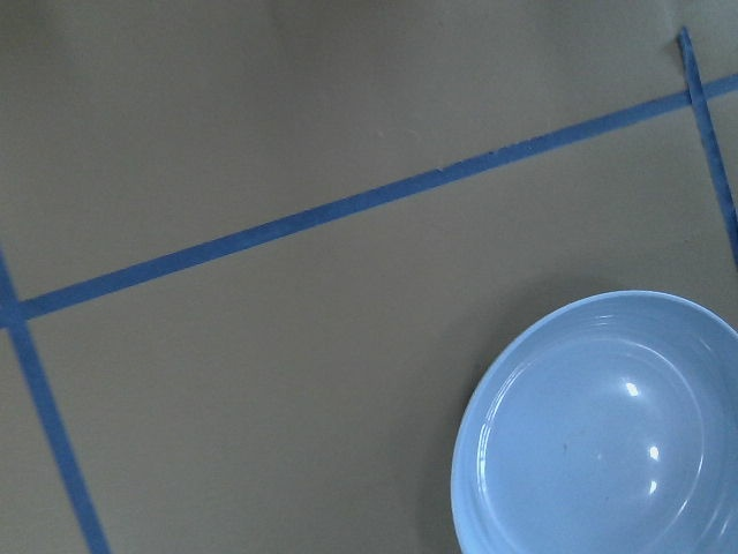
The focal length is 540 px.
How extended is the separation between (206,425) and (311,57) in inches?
8.04

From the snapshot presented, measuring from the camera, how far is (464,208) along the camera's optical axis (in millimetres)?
302

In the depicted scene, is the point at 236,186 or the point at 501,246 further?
the point at 501,246

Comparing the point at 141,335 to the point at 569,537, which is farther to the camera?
the point at 569,537

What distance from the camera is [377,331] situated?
0.298 m

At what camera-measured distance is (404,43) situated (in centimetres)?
29.3

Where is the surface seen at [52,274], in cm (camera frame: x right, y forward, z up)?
(-16.0, 27.1, 0.3)

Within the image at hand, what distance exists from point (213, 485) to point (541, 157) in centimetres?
25.7

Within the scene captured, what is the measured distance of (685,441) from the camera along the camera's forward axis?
31.8 cm

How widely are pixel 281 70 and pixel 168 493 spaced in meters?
0.232

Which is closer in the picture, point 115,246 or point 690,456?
point 115,246

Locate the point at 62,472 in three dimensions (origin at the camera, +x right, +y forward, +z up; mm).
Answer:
(-159, 277, -100)

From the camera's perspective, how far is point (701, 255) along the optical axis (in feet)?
1.070

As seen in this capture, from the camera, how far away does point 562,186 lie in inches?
12.21

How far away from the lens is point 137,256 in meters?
0.277

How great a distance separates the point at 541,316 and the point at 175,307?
0.671 feet

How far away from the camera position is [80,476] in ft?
0.913

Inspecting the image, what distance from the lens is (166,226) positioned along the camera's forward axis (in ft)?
0.913

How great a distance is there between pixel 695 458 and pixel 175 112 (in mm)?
354

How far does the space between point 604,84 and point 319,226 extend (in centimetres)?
18.5

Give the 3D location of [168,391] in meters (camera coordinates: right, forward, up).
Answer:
(-0.106, 0.283, -0.059)
